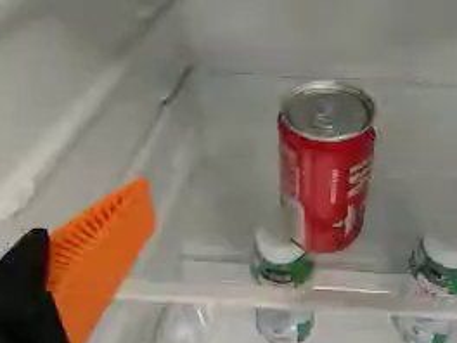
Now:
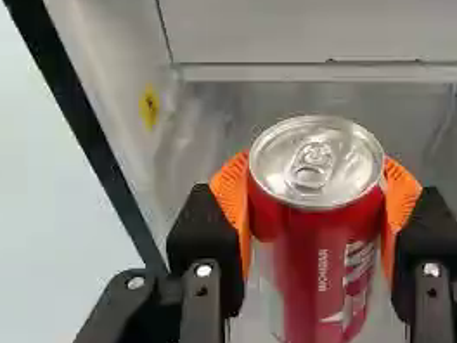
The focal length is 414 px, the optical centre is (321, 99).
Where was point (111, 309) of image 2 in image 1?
on the gripper
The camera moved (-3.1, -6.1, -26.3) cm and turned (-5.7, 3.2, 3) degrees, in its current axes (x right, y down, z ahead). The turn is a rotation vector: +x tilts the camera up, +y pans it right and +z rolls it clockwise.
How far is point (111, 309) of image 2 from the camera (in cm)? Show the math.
Match in image 1: it moves with the camera, so can't triangulate
Depth ≈ 11.3 cm
